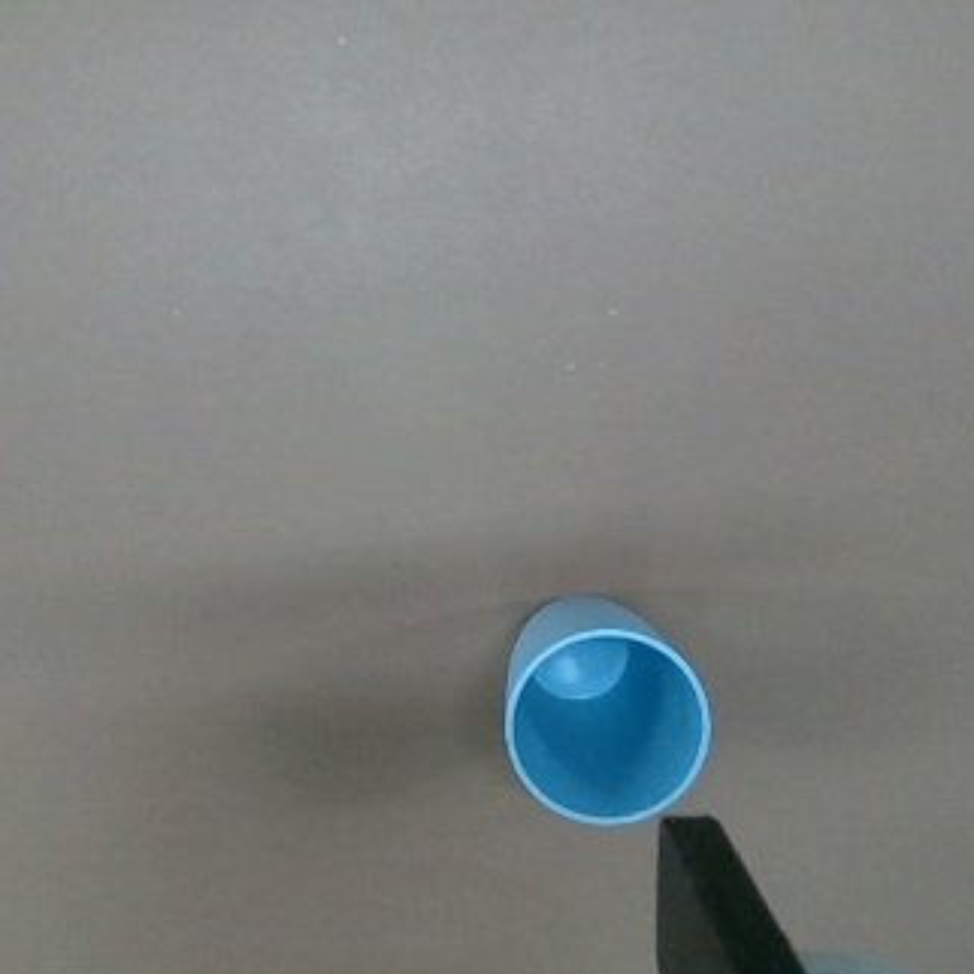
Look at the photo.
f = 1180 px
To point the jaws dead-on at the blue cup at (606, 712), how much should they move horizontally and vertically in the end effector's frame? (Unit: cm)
10.9 to the right and 11.4 down
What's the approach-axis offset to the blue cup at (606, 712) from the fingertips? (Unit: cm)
36.8
